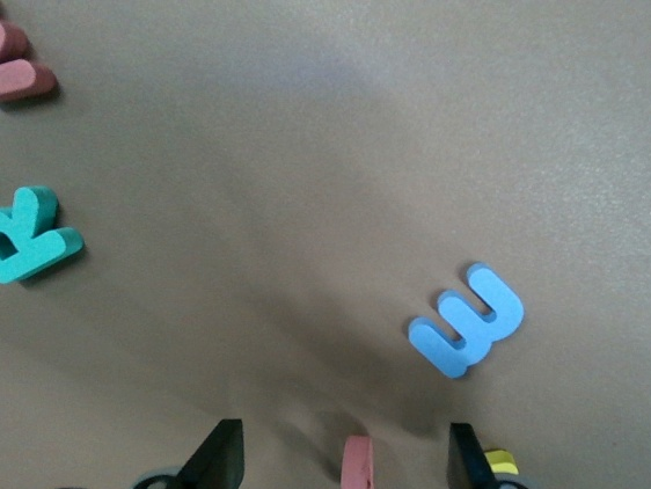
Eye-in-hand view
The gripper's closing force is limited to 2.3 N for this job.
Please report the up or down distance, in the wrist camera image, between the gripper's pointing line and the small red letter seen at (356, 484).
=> 0.003 metres down
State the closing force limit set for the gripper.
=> The gripper's closing force limit is 2.3 N.
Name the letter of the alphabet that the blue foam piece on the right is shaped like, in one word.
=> W
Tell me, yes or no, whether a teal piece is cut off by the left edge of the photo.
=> Yes, a teal piece is cut off by the left edge.
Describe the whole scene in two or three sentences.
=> Several colorful foam-like pieces, some shaped like letters, are spread out on a plain grayish-tan surface. A blue piece lies to the right, a teal one and a pink one are cut off by the left edge, and pink and yellow pieces are partly visible at the bottom. Two black gripper fingers reach in from the bottom edge.
